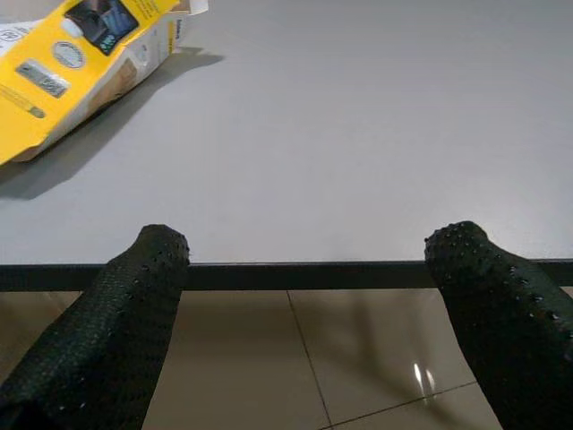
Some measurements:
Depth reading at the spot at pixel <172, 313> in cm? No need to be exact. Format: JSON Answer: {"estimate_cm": 9}
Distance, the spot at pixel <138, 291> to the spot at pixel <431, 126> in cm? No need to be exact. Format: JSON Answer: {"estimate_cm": 18}
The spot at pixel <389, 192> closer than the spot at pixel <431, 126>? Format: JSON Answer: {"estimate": true}
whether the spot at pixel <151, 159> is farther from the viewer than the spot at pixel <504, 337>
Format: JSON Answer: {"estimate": true}
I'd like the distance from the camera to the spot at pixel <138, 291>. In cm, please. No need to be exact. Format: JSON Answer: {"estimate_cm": 7}
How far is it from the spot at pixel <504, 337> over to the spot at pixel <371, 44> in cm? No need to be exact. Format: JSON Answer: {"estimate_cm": 27}
